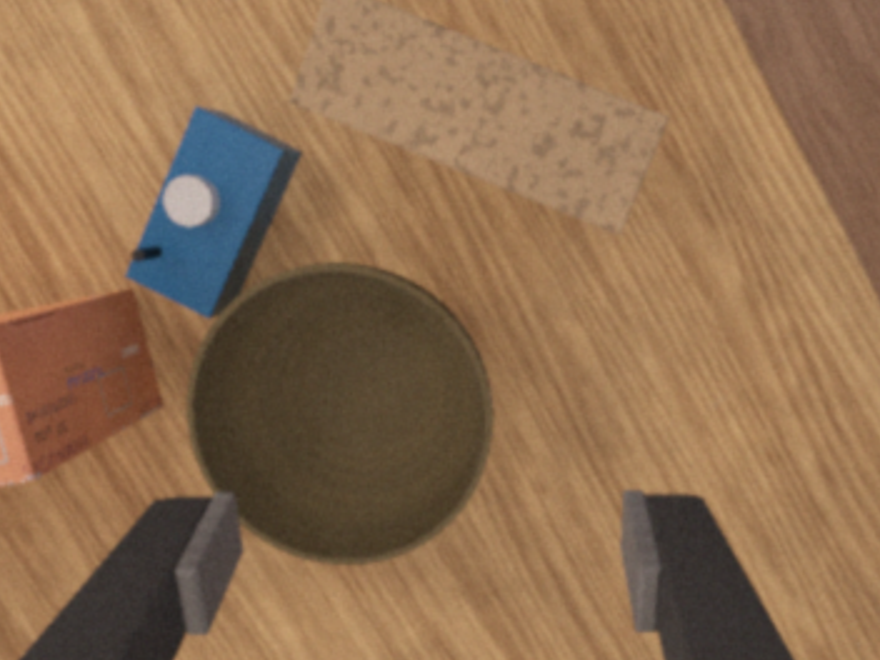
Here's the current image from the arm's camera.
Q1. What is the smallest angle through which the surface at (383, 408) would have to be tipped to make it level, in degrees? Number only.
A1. 0

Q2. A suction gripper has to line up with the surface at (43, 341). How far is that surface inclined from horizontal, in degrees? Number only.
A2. 90

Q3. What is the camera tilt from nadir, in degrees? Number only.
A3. 13

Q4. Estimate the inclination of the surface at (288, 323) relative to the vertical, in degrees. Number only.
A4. 44

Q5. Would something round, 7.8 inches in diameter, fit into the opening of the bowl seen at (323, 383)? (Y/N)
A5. N

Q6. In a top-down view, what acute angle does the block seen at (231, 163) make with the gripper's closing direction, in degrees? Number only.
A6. 63

